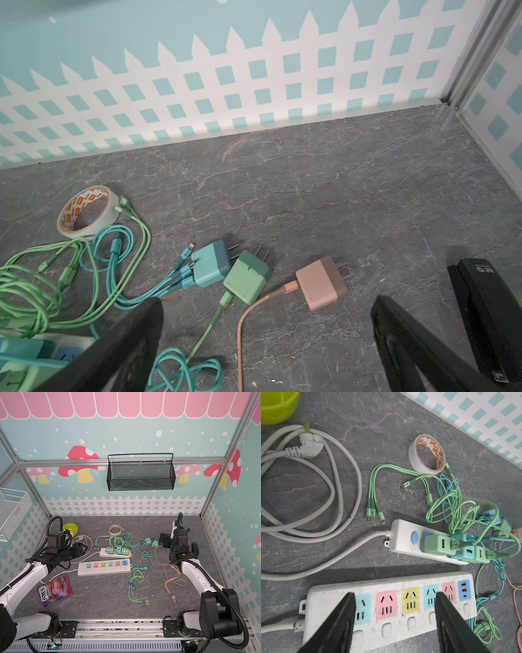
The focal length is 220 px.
<question>Tell me how the hand must move, in its own frame, to be at the black stapler @ (x=503, y=322).</question>
<answer>The fingertips need to go 20.3 centimeters right, 9.3 centimeters down and 6.1 centimeters forward.</answer>
